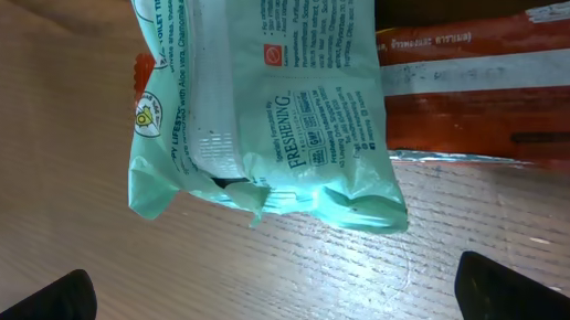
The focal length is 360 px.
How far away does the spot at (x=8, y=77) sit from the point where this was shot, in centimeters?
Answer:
Roughly 20.3 cm from the viewpoint.
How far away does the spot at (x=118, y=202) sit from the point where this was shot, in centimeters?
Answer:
Roughly 19.5 cm from the viewpoint.
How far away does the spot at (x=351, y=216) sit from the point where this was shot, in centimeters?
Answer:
Roughly 9.3 cm from the viewpoint.
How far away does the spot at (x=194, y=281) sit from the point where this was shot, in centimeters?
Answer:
Roughly 18.8 cm from the viewpoint.
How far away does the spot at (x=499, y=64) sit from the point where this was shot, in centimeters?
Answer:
Roughly 9.7 cm from the viewpoint.
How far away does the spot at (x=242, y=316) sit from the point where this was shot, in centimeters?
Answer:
Roughly 18.2 cm from the viewpoint.
